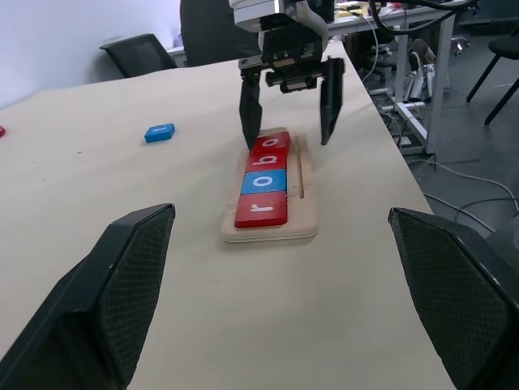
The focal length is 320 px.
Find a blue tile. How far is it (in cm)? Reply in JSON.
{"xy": [268, 180], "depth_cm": 24.9}
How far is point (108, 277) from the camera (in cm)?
6.1
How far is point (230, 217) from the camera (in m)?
0.22
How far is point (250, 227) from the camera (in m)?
0.21
